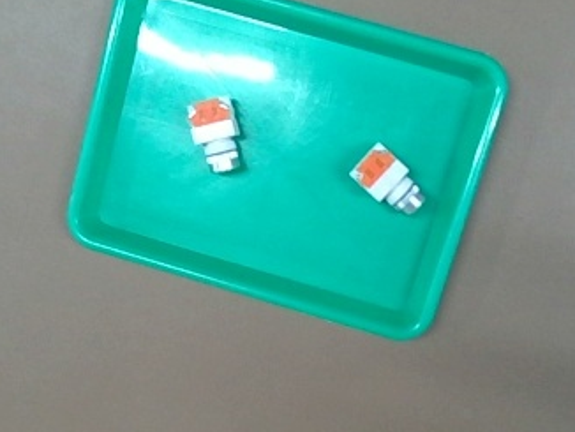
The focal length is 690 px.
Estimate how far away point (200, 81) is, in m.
0.60
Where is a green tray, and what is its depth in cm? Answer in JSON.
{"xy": [321, 83], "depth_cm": 59.6}
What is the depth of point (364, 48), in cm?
58.6
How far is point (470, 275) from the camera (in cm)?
61.3
